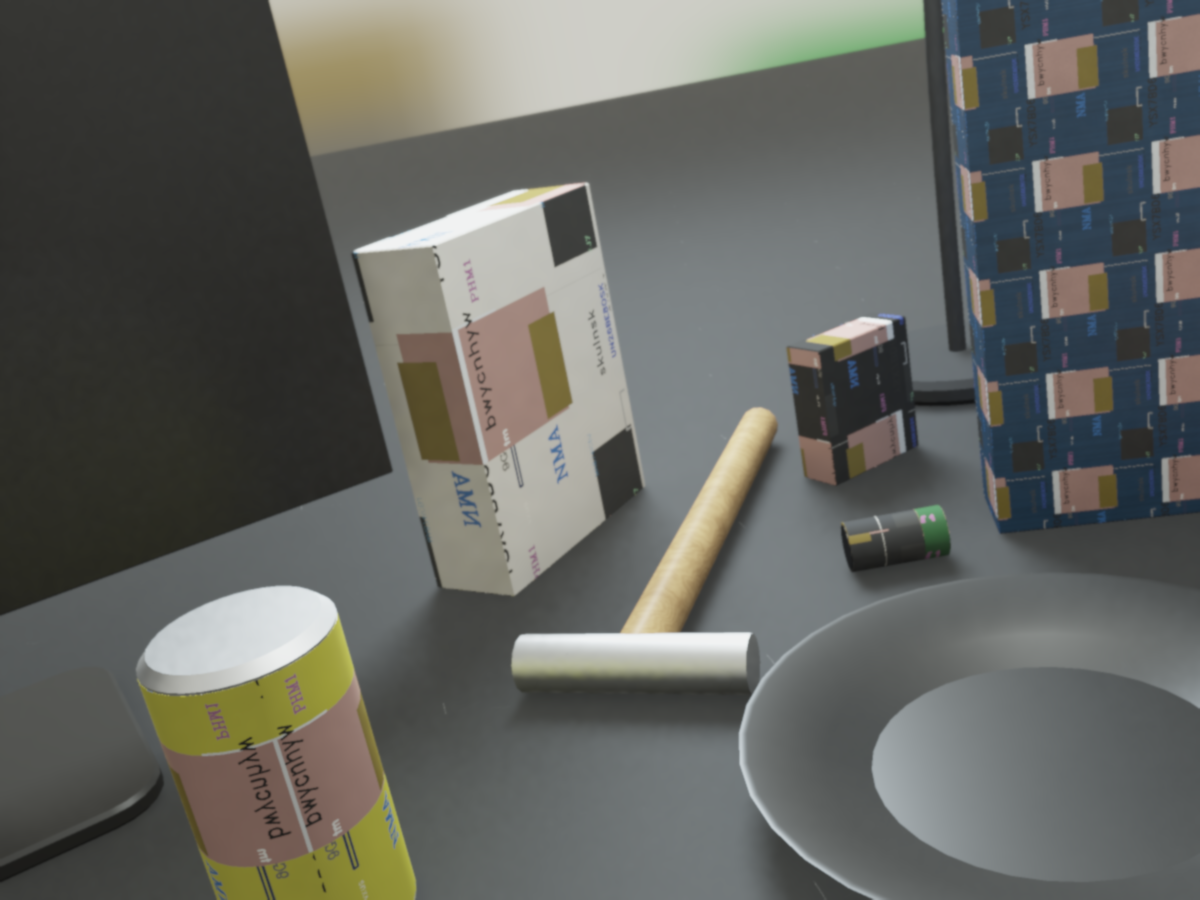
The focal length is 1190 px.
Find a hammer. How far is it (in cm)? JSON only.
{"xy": [666, 606], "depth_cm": 56.5}
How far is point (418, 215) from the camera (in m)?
2.355
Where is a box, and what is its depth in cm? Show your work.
Location: (853, 397)
Endpoints: (844, 323), (865, 471)
Size in the image = √((865 − 844)² + (471 − 323)²) = 149 px
Actual size ≈ 9.2 cm
Distance from the camera = focal length × actual size / size in the image = 1190 × 9.2 / 149 = 73.5 cm
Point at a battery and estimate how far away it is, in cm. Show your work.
Location: (895, 538)
Endpoints: (843, 548), (948, 529)
Size in the image = √((948 − 843)² + (548 − 529)²) = 107 px
Actual size ≈ 5.3 cm
Distance from the camera = focal length × actual size / size in the image = 1190 × 5.3 / 107 = 58.9 cm
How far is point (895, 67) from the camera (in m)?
3.560
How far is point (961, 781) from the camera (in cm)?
43.6
